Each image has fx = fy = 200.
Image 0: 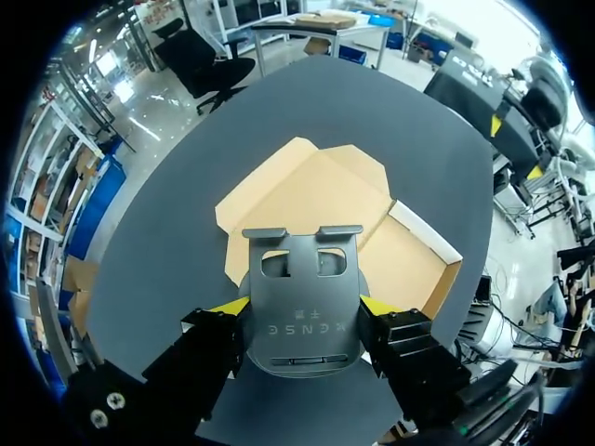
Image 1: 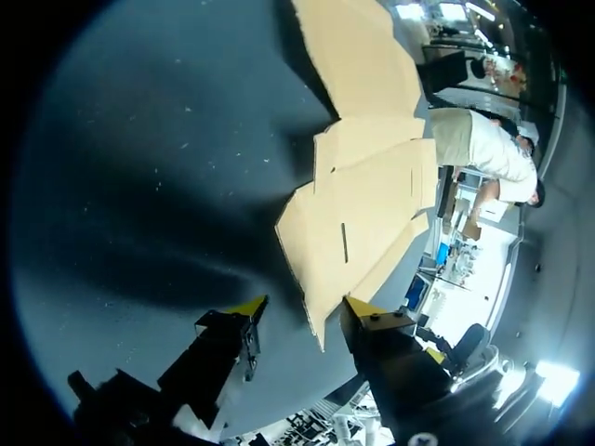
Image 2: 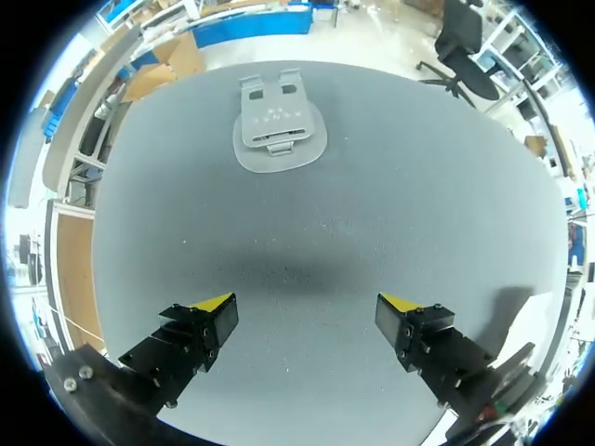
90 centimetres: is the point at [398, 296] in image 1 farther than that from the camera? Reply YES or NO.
NO
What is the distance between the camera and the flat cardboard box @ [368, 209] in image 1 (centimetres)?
19.6
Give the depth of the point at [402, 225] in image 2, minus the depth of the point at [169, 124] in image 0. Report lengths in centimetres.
-133.2
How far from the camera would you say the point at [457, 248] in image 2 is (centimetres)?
15.5
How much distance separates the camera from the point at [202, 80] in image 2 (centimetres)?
17.2
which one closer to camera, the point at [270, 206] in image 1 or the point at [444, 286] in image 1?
point at [270, 206] in image 1
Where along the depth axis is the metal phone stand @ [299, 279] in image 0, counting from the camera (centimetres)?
10.3
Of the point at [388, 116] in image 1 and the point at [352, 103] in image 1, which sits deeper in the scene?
point at [388, 116] in image 1
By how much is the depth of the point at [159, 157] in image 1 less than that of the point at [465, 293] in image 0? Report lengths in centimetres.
18.6
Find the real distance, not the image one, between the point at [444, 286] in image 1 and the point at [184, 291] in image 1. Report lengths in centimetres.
481.3
